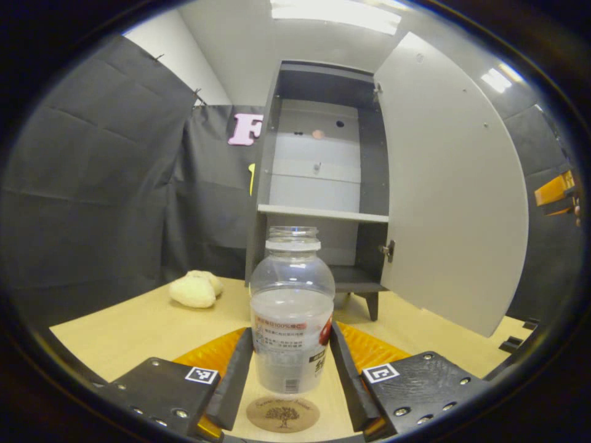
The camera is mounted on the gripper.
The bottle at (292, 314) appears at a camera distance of 11.2 cm.
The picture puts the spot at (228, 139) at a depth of 122.1 cm.
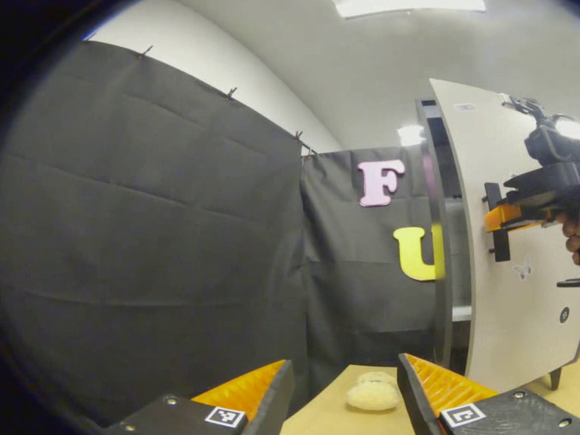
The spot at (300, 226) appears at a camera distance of 137.4 cm.
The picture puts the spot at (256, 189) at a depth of 117.6 cm.
